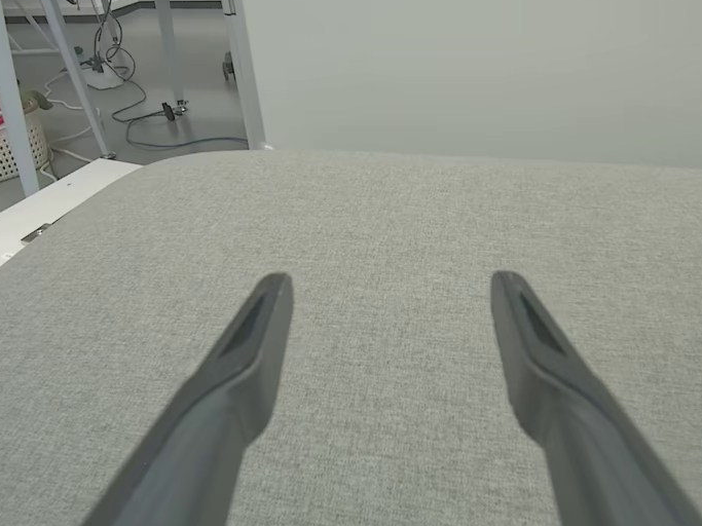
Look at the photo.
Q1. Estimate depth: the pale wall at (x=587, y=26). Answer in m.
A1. 0.536 meters

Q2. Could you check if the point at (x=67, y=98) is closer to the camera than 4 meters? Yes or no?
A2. Yes

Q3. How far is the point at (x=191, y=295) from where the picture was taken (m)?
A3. 0.289 meters

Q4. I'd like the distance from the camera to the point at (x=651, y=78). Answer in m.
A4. 0.549 meters

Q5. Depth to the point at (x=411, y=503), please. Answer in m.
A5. 0.185 meters

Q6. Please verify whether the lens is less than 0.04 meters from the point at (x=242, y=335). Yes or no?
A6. No

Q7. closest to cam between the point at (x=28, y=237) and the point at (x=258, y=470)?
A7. The point at (x=258, y=470)

